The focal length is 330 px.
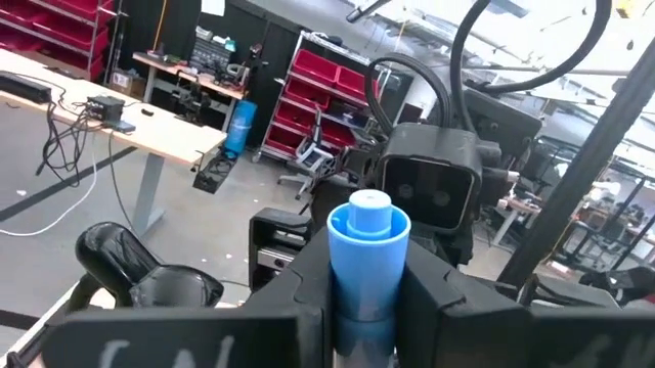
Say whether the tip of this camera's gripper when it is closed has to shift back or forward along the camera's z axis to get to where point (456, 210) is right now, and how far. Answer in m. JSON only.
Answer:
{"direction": "forward", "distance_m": 0.062}

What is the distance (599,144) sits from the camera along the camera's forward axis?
0.52 meters

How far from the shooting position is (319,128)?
422.3cm

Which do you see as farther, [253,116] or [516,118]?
[253,116]

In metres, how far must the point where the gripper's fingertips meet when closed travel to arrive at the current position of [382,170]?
0.07

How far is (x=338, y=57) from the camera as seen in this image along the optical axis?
443.5 centimetres

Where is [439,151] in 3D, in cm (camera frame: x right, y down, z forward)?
(5.4, -1.8, 16.5)

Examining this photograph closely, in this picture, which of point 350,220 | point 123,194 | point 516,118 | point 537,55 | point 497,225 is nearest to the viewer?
point 350,220

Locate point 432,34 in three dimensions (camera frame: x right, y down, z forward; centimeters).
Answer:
(145.3, -217.9, 468.9)

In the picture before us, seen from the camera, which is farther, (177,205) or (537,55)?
(537,55)

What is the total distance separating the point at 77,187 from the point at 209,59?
232.9 cm

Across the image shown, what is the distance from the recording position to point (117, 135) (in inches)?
61.41

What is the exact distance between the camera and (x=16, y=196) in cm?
205.3

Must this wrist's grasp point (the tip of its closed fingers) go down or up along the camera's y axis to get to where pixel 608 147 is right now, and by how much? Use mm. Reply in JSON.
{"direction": "up", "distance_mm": 81}

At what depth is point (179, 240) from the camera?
2.32 metres

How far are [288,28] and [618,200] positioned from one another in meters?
4.86

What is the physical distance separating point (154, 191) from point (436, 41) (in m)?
4.30

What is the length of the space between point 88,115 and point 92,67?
2941mm

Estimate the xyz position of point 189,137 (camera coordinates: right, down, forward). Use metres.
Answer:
(-0.813, -0.288, 1.912)

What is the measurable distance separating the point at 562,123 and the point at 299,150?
3.97 meters

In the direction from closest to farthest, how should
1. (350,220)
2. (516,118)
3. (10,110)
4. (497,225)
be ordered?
1. (350,220)
2. (516,118)
3. (10,110)
4. (497,225)

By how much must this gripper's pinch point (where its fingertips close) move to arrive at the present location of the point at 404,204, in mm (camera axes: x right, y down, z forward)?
(30, -9, 71)

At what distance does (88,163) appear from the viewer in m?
2.66

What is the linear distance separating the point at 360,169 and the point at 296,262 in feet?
1.28

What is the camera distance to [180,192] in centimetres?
293.2

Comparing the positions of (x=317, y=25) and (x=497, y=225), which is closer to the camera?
(x=317, y=25)

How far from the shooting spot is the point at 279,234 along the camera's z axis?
0.19m
